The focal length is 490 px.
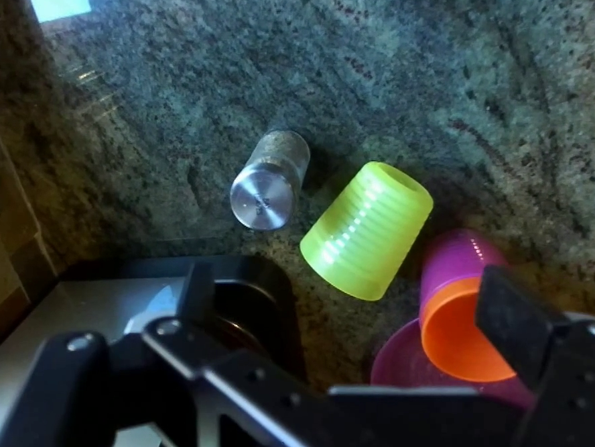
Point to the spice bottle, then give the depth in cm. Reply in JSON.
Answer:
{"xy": [274, 174], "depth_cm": 31.6}

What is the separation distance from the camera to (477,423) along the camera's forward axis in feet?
0.30

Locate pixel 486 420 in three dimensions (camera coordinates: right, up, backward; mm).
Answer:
(33, -35, -92)

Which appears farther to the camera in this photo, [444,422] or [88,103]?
[88,103]

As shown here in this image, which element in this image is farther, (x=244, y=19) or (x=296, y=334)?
(x=296, y=334)

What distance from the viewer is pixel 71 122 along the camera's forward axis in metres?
0.42

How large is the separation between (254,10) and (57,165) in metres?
0.23

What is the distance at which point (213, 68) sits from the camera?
380mm

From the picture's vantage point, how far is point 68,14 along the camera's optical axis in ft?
1.23

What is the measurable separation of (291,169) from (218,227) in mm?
138

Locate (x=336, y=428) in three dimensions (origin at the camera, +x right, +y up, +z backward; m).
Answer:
(0.006, -0.031, -0.076)

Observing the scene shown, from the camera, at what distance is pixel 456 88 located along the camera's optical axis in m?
0.36

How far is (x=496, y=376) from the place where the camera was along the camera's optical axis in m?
0.35

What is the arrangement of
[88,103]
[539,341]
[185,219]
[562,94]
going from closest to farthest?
[539,341] → [562,94] → [88,103] → [185,219]

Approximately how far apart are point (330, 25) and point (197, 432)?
0.32 metres

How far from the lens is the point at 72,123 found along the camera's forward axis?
41.9 cm

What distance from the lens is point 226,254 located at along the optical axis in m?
0.46

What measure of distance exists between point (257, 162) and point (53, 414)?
259 mm

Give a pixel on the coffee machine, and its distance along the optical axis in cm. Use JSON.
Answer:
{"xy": [80, 313], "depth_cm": 40.1}
